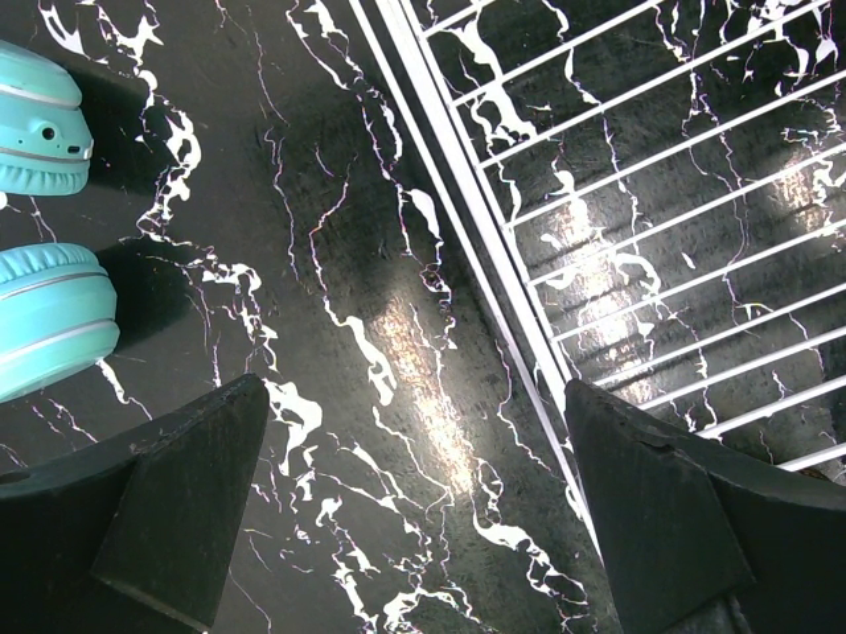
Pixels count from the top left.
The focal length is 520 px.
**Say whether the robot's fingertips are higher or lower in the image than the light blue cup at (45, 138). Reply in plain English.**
In the image, the robot's fingertips appear lower than the light blue cup at (45, 138).

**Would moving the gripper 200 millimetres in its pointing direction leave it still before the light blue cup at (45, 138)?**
No

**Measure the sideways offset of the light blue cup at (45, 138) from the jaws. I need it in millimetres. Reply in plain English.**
That's 152 millimetres left.

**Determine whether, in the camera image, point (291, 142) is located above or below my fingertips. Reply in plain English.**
In the camera image, point (291, 142) is above the fingertips.

